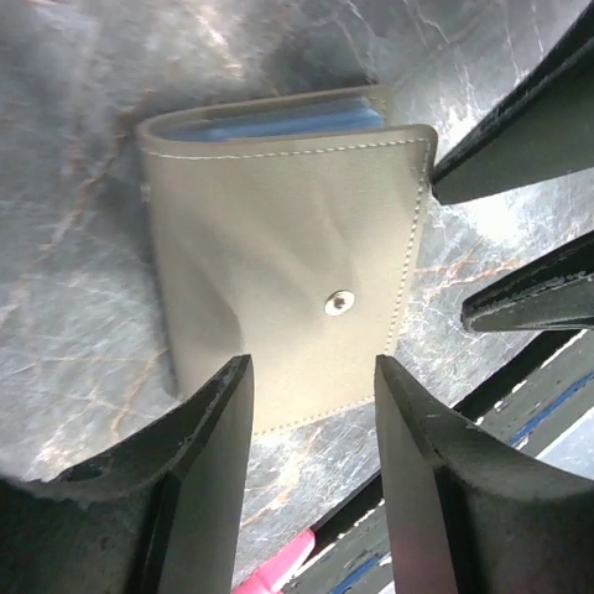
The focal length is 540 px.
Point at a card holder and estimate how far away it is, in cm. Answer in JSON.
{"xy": [287, 210], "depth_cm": 13.5}
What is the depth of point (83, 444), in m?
0.178
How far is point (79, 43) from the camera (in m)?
0.114
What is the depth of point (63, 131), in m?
0.122
